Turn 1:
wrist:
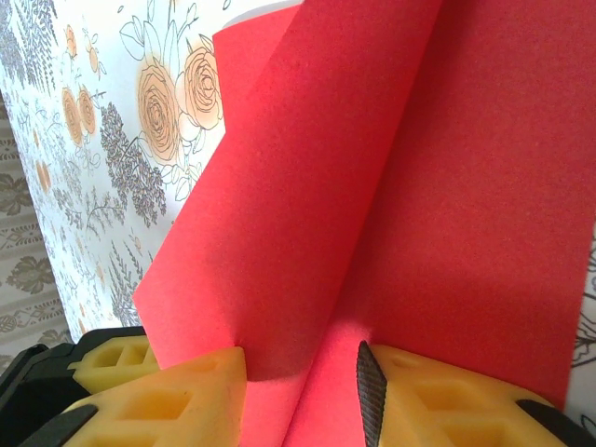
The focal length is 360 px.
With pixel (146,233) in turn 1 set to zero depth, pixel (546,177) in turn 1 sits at -143 mm.
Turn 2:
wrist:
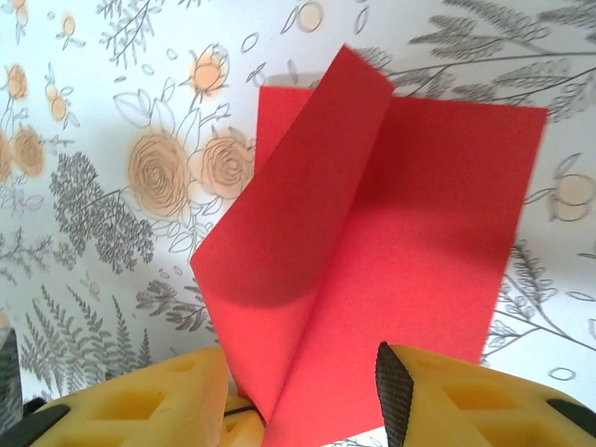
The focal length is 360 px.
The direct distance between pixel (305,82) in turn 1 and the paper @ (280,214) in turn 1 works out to 26 mm.
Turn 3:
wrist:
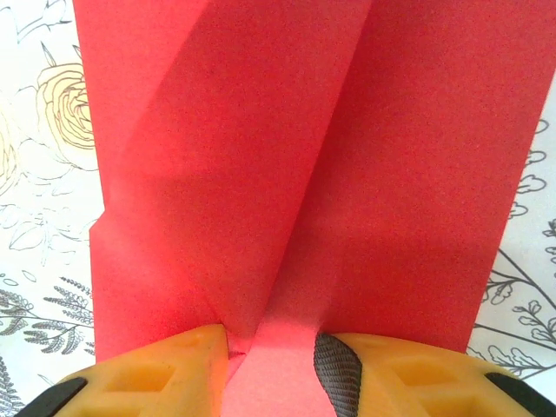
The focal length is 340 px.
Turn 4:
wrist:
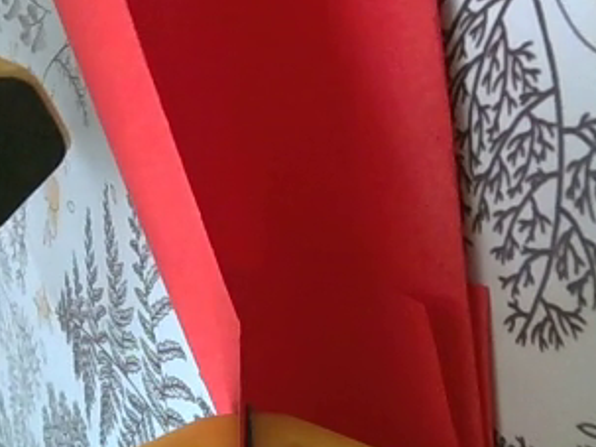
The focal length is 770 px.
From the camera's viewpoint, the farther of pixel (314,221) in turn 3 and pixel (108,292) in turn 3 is pixel (108,292) in turn 3.
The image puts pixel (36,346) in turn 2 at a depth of 261 mm.
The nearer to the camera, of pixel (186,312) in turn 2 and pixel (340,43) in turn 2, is pixel (340,43) in turn 2.
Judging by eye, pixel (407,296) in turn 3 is 77 mm from the camera.
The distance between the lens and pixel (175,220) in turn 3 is 83 mm.
